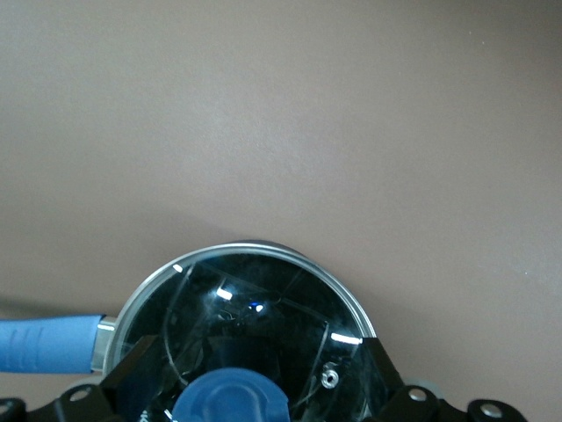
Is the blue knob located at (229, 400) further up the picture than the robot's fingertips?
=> No.
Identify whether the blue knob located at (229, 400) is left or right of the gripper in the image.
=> Left.
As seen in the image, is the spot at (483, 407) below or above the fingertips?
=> Below.
